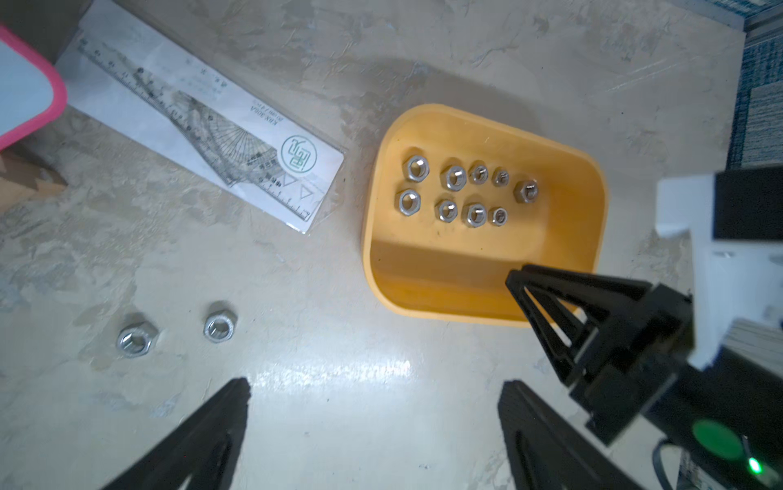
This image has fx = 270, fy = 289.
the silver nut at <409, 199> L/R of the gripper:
right
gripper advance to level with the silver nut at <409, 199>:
20.8 cm
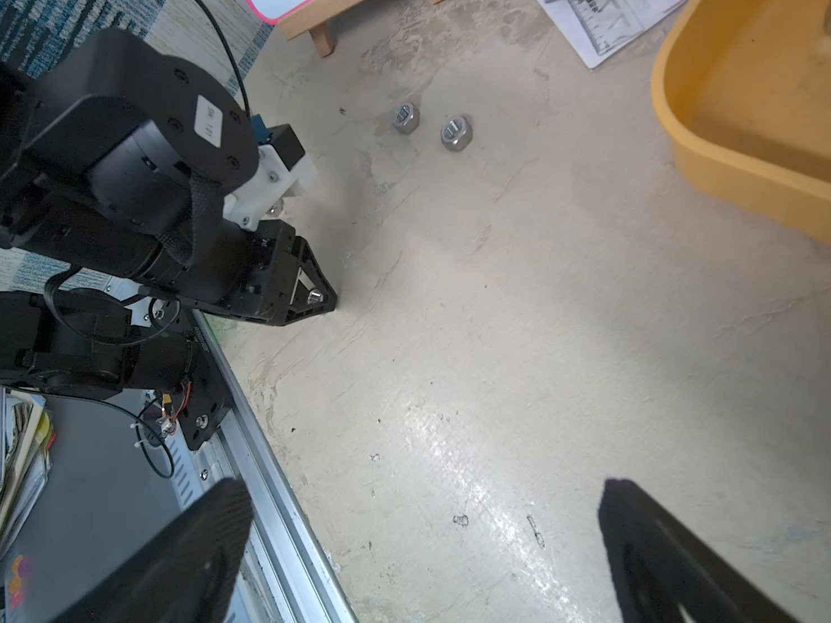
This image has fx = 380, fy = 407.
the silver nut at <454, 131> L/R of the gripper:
right
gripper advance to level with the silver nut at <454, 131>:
28.6 cm
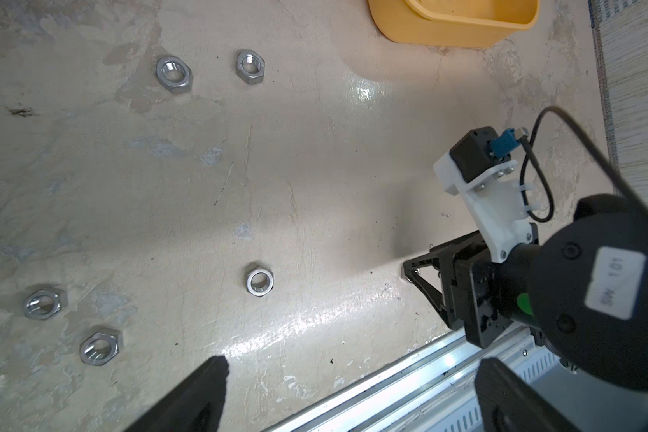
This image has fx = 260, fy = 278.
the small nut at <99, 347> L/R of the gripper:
left
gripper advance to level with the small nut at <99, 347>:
7.3 cm
